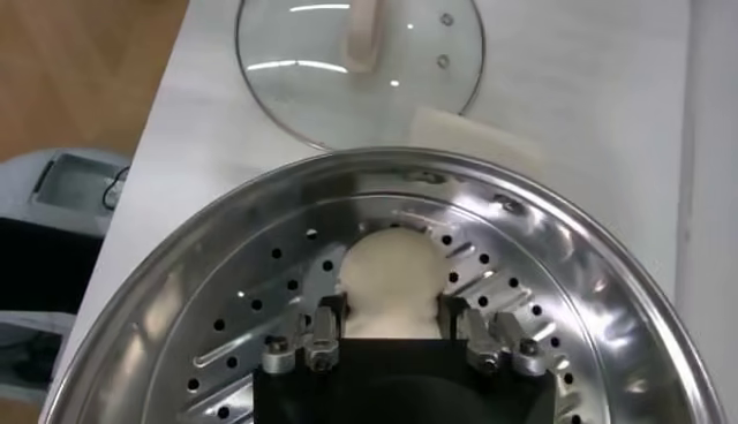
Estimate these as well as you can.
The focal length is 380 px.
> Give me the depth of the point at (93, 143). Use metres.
About 1.114 metres.
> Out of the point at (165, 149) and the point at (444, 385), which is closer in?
The point at (444, 385).
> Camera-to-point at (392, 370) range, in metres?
About 0.143 metres.
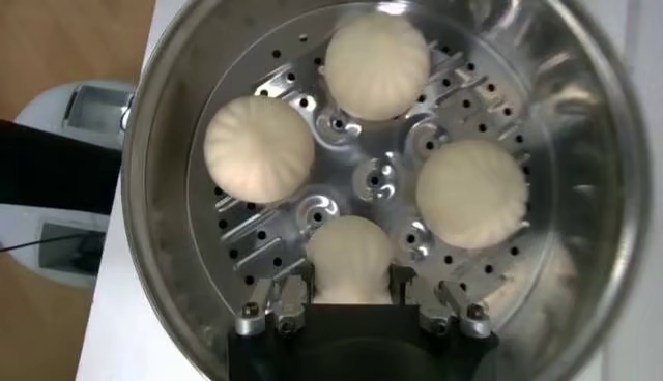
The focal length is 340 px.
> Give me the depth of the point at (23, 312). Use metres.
About 1.071 metres.
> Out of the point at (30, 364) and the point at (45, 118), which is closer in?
The point at (45, 118).
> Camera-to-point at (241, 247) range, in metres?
About 0.255 metres.
